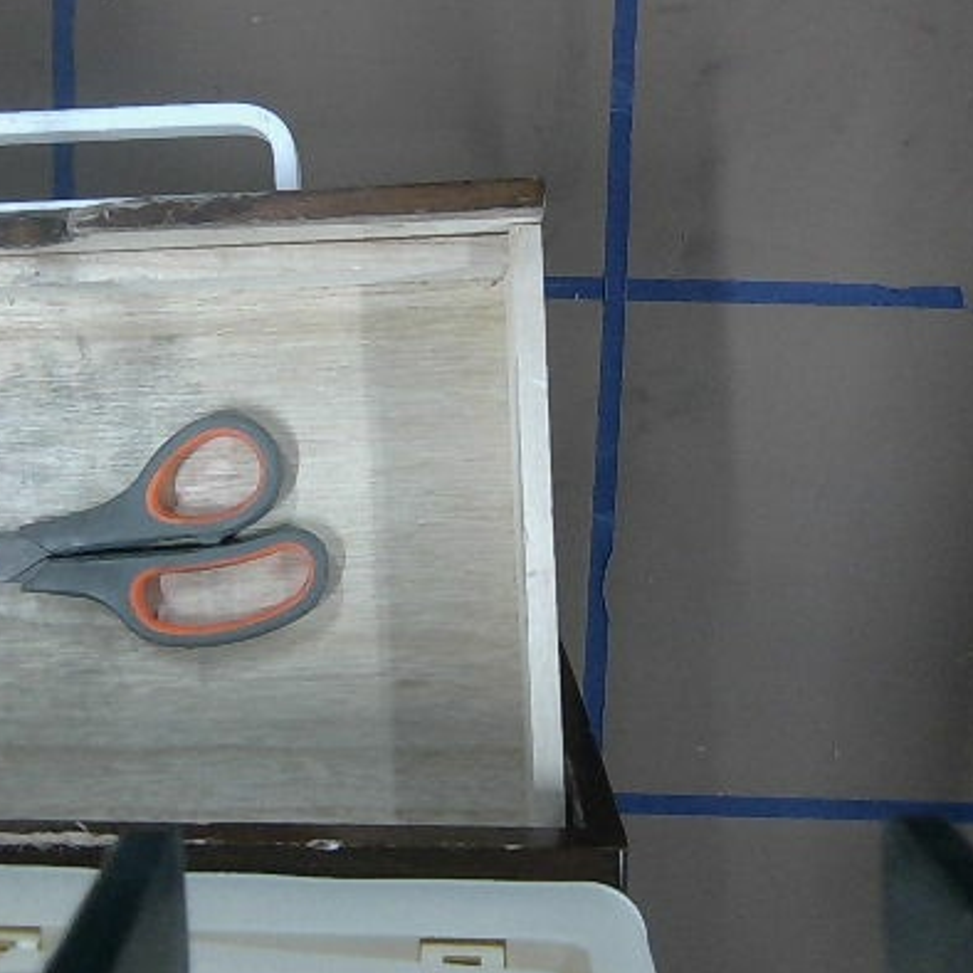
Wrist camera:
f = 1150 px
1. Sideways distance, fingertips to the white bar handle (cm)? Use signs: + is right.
-11.3
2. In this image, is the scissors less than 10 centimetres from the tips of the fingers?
no
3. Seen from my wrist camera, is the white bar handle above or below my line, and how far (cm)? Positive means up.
13.7
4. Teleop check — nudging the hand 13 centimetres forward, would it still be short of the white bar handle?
yes
